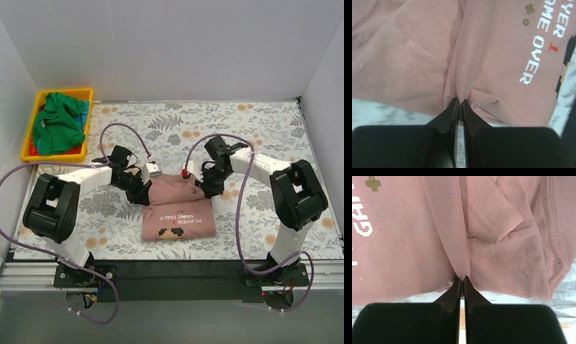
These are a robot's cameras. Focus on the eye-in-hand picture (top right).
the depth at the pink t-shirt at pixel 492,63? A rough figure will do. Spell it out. One hundred fifty-seven millimetres
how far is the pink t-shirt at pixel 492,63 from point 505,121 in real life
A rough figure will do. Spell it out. Seventy-three millimetres
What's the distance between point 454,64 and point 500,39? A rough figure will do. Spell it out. Sixty-four millimetres
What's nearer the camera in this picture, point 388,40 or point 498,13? Point 388,40
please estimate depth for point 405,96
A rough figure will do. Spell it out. One hundred forty-four millimetres
